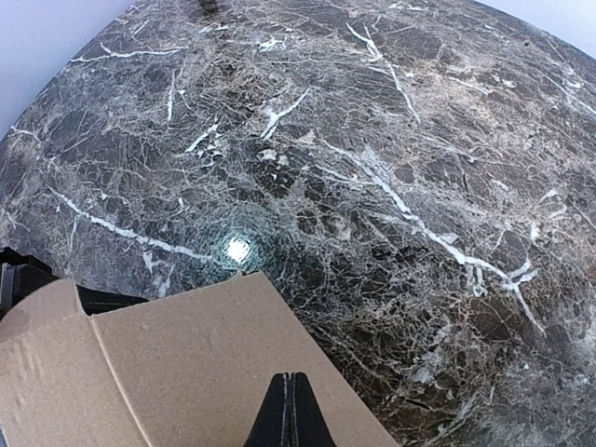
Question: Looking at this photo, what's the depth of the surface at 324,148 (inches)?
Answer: The distance between the lens and the surface at 324,148 is 10.0 in.

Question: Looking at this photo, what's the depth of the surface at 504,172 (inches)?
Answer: The distance between the lens and the surface at 504,172 is 8.6 in.

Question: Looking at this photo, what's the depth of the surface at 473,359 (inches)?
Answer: The distance between the lens and the surface at 473,359 is 6.8 in.

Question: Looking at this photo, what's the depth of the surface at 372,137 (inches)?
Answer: The distance between the lens and the surface at 372,137 is 9.8 in.

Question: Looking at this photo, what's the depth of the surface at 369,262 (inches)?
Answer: The distance between the lens and the surface at 369,262 is 8.3 in.

